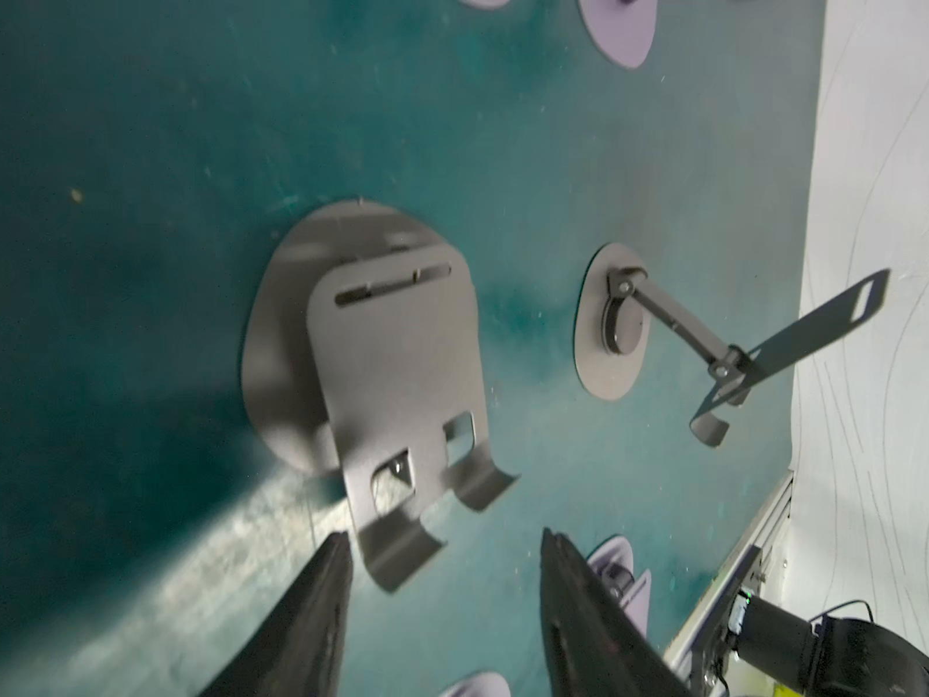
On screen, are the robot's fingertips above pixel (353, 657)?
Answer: yes
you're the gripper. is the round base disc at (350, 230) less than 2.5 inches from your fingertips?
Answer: no
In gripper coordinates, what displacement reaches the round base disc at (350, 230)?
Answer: 1.2 inches to the left, 2.4 inches up, 2.3 inches forward
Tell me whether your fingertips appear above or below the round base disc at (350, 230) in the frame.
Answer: below
